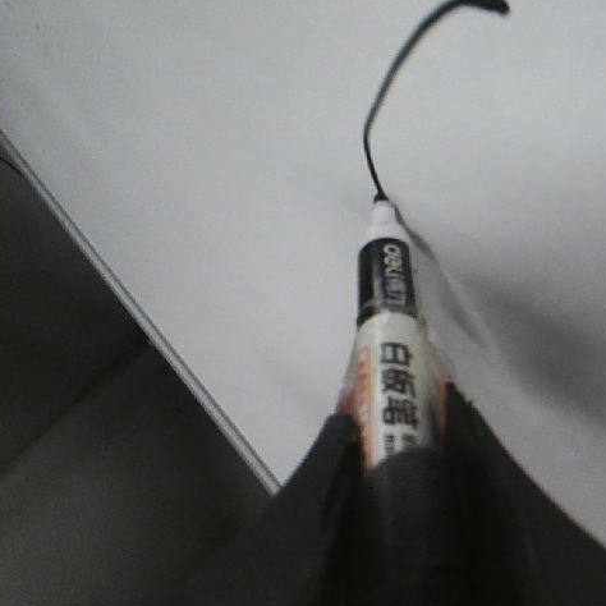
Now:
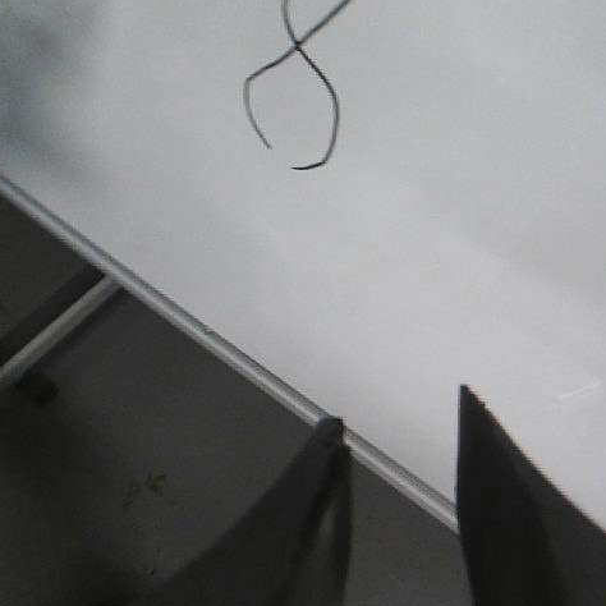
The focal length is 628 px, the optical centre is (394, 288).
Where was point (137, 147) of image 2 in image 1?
[185, 253]
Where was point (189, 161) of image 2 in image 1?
[245, 297]
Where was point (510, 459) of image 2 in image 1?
on the gripper
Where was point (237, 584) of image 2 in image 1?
on the gripper
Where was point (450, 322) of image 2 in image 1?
out of view
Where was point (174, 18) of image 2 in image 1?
[203, 99]
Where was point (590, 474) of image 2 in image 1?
out of view
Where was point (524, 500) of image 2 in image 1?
on the gripper
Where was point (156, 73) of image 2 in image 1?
[192, 170]
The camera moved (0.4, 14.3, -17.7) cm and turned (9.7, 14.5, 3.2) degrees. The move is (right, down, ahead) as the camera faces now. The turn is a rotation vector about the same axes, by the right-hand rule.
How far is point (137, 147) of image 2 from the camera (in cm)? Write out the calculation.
Same point in image 1: (185, 253)
Lens distortion: small
With the camera's turn undone = (185, 253) rotated by (-9.7, -14.5, -3.2) degrees = (-14, 381)
Parallax in y = 381 - 147 = 234 px
Pixels from centre = 381 - 288 = 93 px
Depth = (focal length * move down - pixels from centre * move ahead) / parallax = (628 * 14.3 - 93 * (-17.7)) / 234 = (8980.4 - (-1646.1)) / 234 = 10626.5 / 234 = 45.4 cm
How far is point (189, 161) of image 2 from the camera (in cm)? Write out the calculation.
Same point in image 1: (245, 297)
Lens distortion: small
With the camera's turn undone = (245, 297) rotated by (-9.7, -14.5, -3.2) degrees = (61, 426)
Parallax in y = 426 - 161 = 265 px
Pixels from centre = 426 - 288 = 138 px
Depth = (focal length * move down - pixels from centre * move ahead) / parallax = (628 * 14.3 - 138 * (-17.7)) / 265 = (8980.4 - (-2442.6)) / 265 = 11423 / 265 = 43.1 cm
